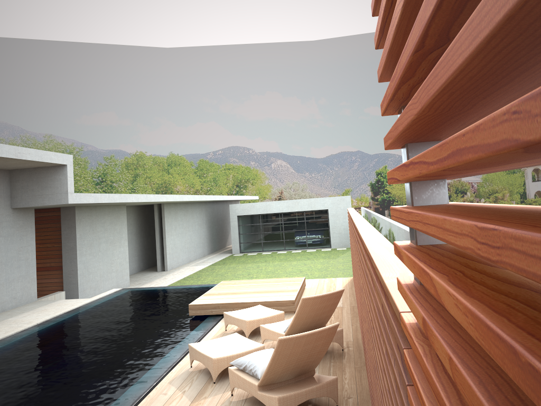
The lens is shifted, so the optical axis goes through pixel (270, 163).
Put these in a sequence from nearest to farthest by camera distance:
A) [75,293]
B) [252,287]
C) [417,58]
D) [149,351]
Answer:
[417,58] < [149,351] < [252,287] < [75,293]

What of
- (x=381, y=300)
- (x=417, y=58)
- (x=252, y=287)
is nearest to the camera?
(x=417, y=58)

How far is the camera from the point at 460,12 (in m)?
0.52

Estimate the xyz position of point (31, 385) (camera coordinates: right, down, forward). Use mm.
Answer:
(-2972, 2750, 5805)

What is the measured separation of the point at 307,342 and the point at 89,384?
9.95ft

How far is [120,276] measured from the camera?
16254 mm

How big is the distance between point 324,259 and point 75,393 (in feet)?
52.6

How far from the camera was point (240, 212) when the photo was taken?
2632 cm

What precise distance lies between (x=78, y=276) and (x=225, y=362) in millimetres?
9773

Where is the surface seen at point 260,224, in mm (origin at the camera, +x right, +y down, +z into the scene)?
(-549, 3401, 26213)

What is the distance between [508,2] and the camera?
299 millimetres

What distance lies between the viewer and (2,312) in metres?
10.6

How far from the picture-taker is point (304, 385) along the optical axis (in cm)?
451

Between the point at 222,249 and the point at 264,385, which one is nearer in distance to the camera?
the point at 264,385

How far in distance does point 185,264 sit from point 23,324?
45.4ft

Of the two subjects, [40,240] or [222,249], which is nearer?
[40,240]

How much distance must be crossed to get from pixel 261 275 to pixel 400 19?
56.5 feet

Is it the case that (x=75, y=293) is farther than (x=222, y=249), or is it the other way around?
(x=222, y=249)

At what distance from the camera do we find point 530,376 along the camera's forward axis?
32cm

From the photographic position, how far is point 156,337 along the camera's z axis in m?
7.59

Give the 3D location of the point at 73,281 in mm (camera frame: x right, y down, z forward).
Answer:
(-5786, 3450, 13690)

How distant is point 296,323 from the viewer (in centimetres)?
604

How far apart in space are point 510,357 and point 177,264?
22399 millimetres
